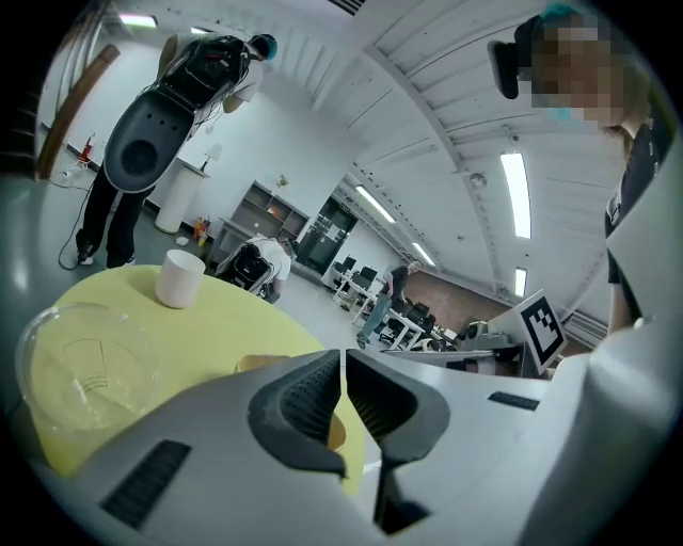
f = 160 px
Measured from the camera, pixel column 352, row 252 is 4.2 meters away.
From the viewpoint of this photo, pixel column 327, row 259 is 4.4 meters away.
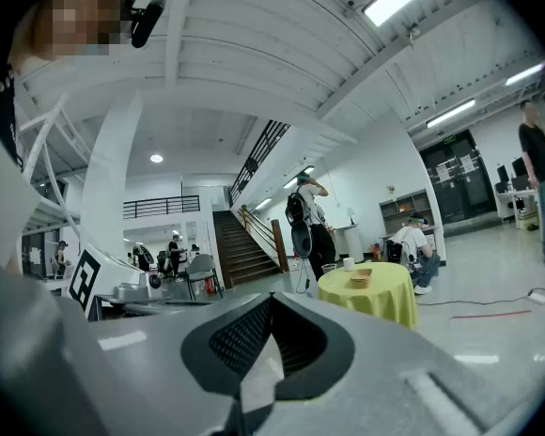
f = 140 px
Measured from the camera, pixel column 250, row 165 is 4.3 meters away.
From the viewpoint of this photo, pixel column 194, row 127 is 4.3 meters away.
